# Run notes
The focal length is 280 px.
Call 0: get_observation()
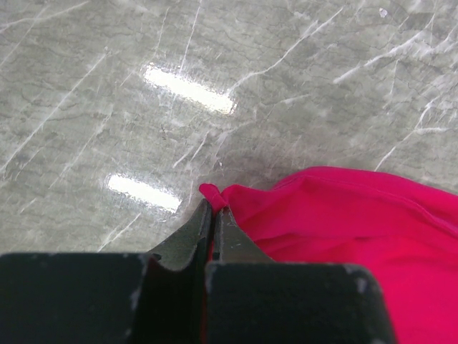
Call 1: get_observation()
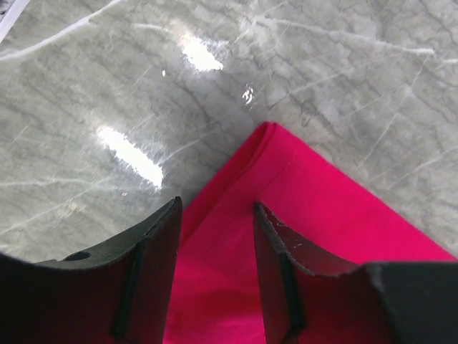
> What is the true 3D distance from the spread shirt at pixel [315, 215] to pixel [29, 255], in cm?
16.9 centimeters
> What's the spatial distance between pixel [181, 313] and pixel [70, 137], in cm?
11.9 centimeters
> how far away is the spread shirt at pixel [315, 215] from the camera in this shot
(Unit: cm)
15.9 centimeters
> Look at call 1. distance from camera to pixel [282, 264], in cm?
7.2 centimeters
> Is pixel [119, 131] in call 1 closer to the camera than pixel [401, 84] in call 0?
yes
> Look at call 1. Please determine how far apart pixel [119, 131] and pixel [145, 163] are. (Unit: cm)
2.1 centimeters
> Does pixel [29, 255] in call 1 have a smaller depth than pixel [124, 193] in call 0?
yes
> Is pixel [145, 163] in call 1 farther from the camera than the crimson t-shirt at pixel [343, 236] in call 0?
no
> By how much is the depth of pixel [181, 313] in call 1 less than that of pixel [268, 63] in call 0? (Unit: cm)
5.8 centimeters
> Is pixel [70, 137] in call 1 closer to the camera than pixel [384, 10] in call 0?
yes
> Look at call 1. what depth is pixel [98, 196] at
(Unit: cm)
15.6 centimeters
